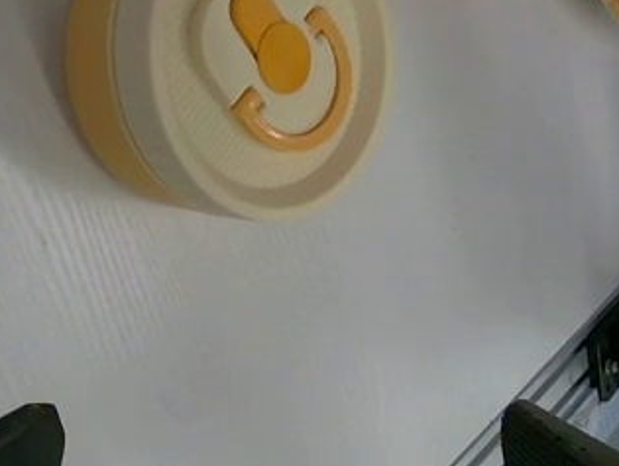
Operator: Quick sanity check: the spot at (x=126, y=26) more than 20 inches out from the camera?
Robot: No
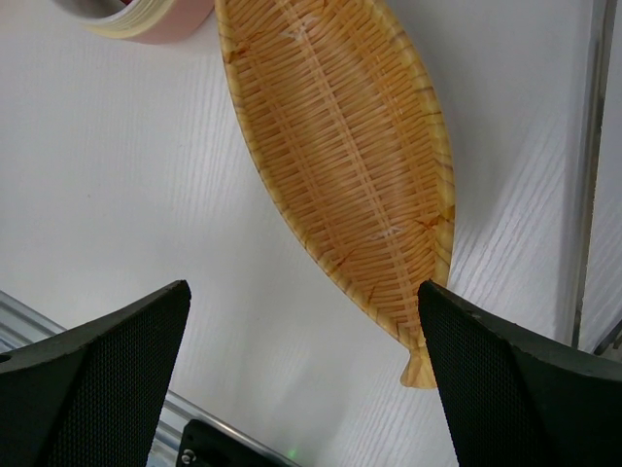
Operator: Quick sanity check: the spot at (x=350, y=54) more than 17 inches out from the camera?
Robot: No
